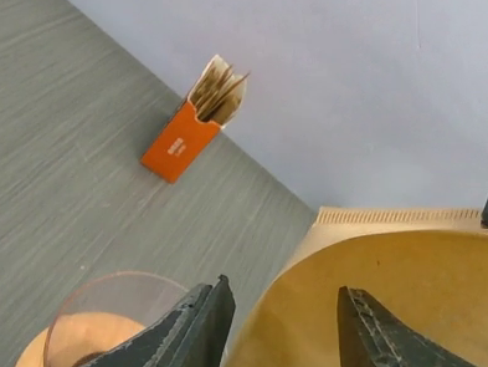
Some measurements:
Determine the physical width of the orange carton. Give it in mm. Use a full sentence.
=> The physical width of the orange carton comes out to 54 mm.
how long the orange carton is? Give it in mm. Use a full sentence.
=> The actual length of the orange carton is close to 173 mm.
